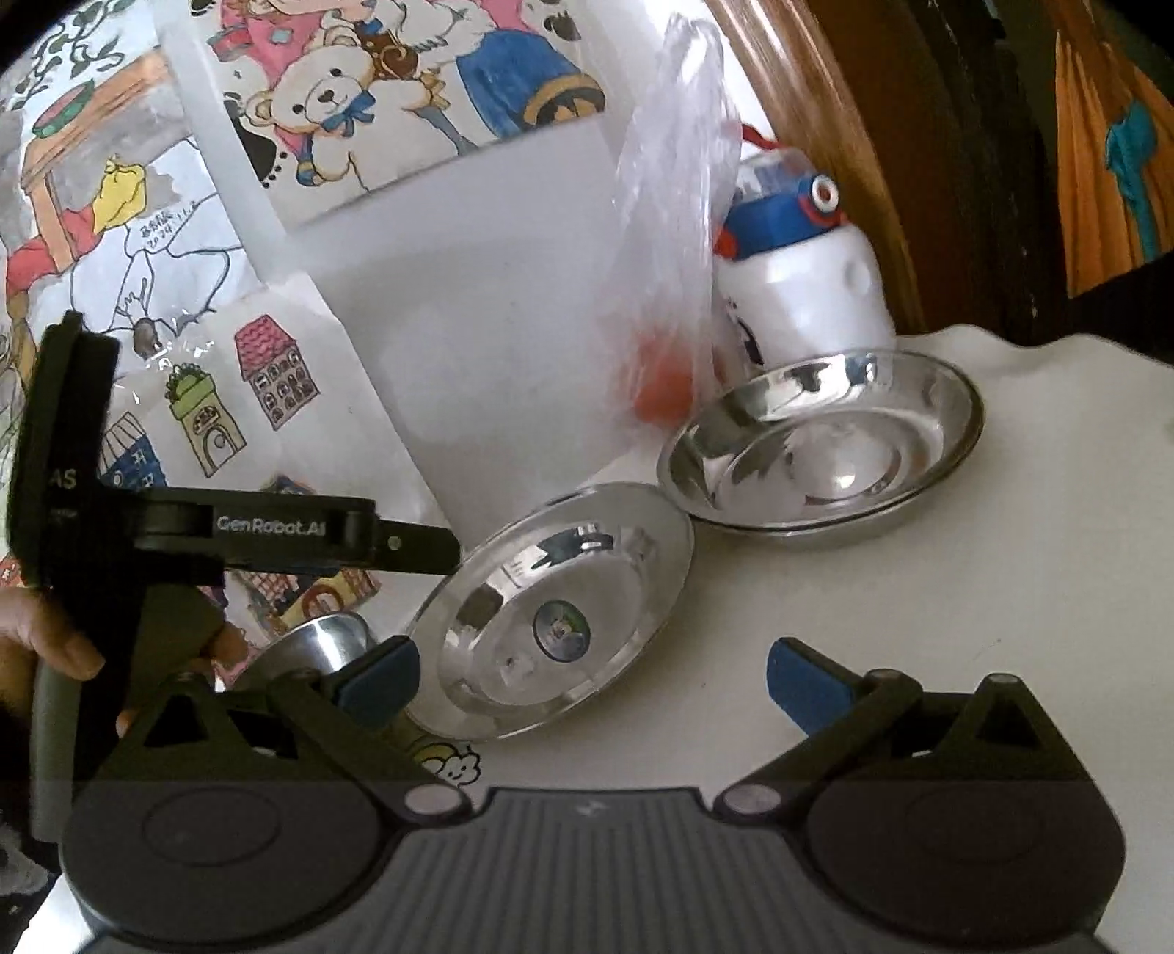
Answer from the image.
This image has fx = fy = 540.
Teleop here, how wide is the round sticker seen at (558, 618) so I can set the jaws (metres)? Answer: 0.026 m, roughly.
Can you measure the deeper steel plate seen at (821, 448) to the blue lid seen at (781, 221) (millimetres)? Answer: approx 139 mm
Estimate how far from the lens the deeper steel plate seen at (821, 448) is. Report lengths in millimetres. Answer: It's roughly 261 mm from the lens.
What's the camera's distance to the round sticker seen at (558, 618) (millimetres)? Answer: Close to 254 mm.
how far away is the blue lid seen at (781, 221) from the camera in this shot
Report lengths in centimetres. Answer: Maybe 27.5 cm.
